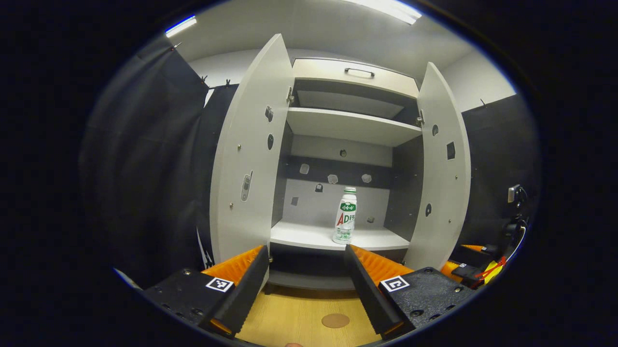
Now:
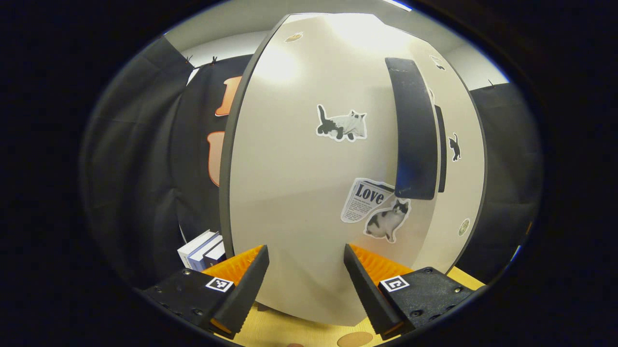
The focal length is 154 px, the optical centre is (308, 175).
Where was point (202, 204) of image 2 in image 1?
hidden
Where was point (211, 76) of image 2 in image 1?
[226, 100]
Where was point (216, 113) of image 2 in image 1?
hidden
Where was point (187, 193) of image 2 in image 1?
[206, 204]
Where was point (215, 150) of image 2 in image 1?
hidden
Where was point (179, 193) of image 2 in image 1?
[199, 203]
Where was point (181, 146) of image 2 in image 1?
[202, 165]
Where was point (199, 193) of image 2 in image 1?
hidden
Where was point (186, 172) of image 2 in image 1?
[206, 186]
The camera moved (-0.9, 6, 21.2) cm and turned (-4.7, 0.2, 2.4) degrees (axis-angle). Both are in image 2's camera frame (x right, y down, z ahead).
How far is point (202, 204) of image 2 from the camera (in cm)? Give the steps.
In image 1: hidden, so can't triangulate
Depth by eye: about 69.3 cm
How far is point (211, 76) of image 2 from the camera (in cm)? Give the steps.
In image 1: (226, 100)
Lens distortion: too large to triangulate
Depth by eye: about 65.9 cm
